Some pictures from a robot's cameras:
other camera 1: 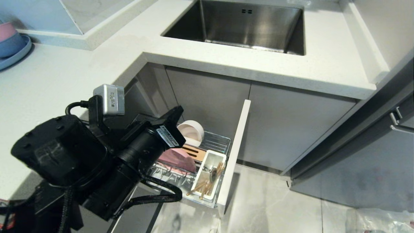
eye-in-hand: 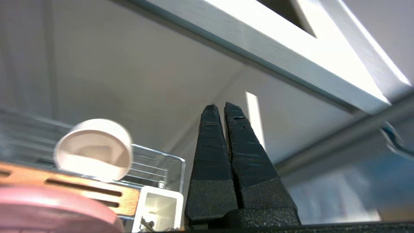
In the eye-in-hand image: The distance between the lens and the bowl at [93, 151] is 36.2 cm.
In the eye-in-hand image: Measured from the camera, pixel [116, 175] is 36.6 cm away.
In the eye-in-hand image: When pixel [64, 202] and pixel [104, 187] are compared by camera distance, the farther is pixel [104, 187].
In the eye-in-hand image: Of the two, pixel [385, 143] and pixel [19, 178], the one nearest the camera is pixel [19, 178].
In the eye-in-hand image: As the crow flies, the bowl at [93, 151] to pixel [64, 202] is 13.1 cm.
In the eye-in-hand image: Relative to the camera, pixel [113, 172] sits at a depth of 36.7 cm.
